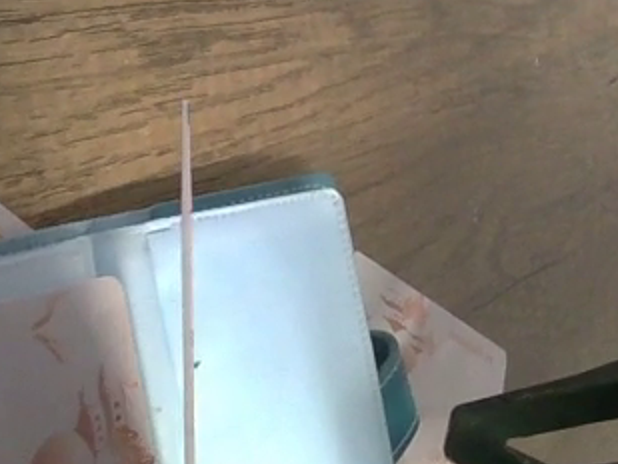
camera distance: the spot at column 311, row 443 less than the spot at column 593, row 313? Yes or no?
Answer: Yes.
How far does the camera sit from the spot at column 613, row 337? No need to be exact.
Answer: 34cm.
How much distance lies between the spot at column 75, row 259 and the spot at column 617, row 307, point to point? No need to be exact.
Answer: 27cm.
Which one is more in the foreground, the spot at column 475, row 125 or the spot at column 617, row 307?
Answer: The spot at column 475, row 125.
